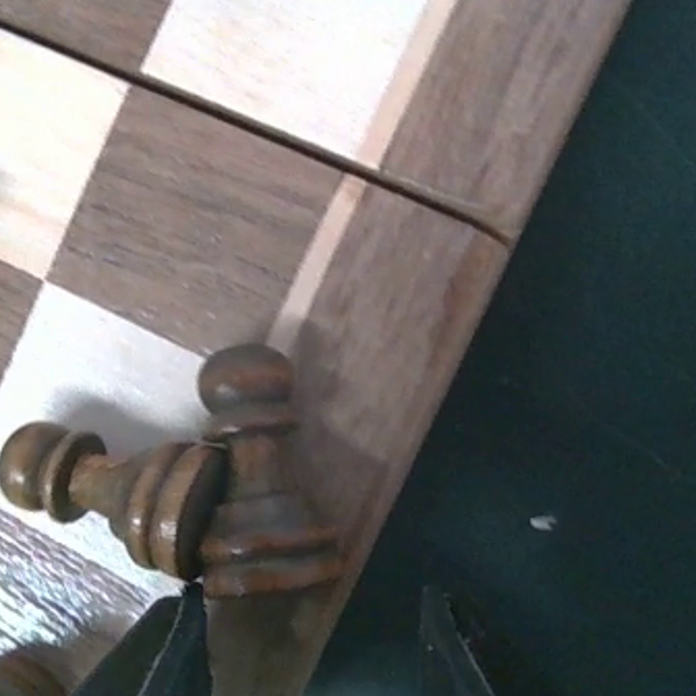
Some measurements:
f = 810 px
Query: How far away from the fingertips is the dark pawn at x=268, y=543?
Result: about 1.6 centimeters
